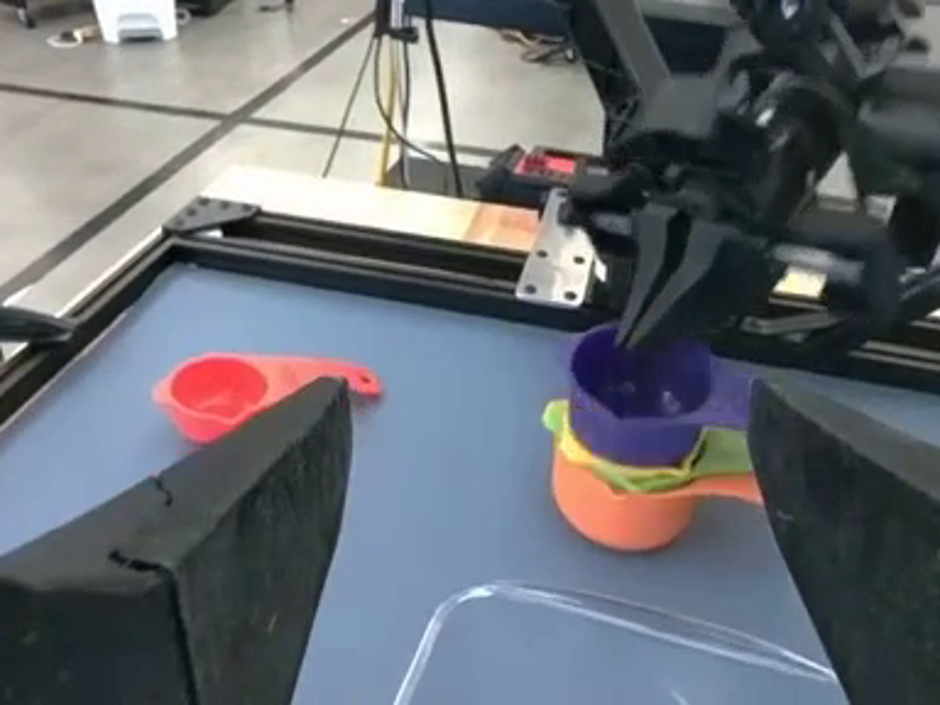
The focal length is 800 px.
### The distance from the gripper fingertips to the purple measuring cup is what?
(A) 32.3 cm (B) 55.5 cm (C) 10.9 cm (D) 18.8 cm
A

